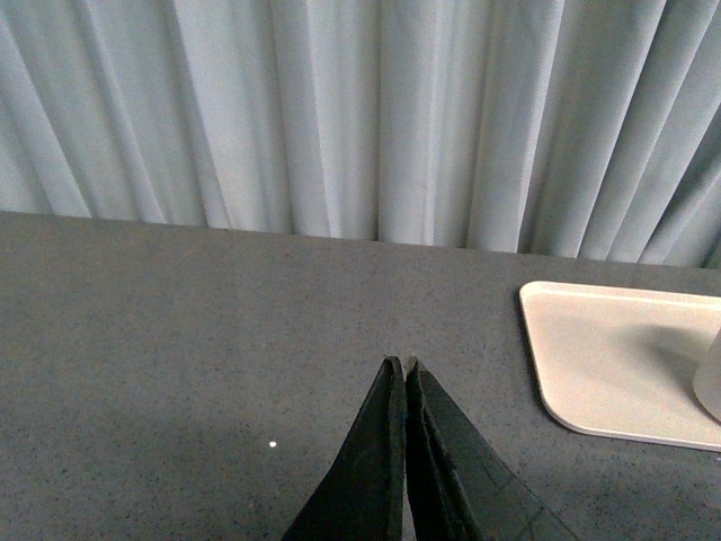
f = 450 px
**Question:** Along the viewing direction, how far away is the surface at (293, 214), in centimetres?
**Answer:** 69.2 centimetres or so.

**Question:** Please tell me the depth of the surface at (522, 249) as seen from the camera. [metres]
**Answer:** The surface at (522, 249) sits about 0.683 metres away.

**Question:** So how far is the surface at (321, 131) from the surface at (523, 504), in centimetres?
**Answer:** About 57.1 centimetres apart.

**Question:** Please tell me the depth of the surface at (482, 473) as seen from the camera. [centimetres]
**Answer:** Roughly 6.6 centimetres from the viewpoint.

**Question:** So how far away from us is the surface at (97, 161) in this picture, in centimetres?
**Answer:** It's roughly 69.6 centimetres from the lens.

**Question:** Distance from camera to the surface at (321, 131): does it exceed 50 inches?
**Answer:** No.

